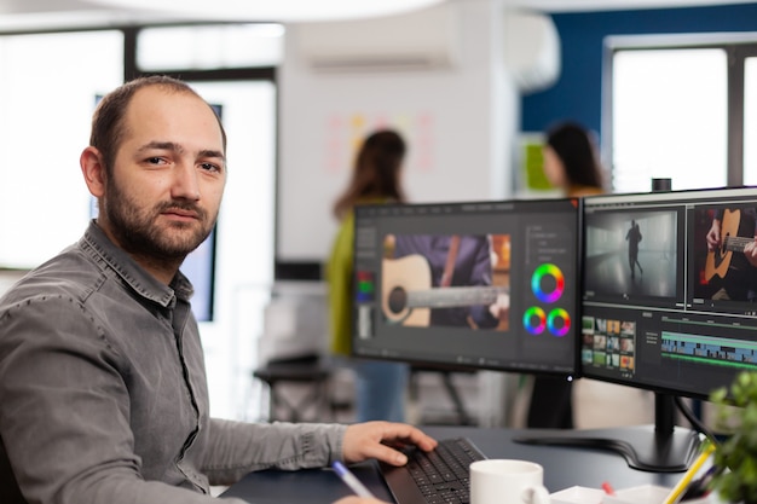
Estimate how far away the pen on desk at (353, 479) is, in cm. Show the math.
Edge pixels: (333, 462), (371, 498)
Physical span: about 6.7 cm
Apparent span = sqrt((371 - 333)^2 + (498 - 462)^2) = 52 px
Focal length: about 860 px
Depth = focal length * physical span / apparent span = 860 * 6.7 / 52 = 110.8 cm
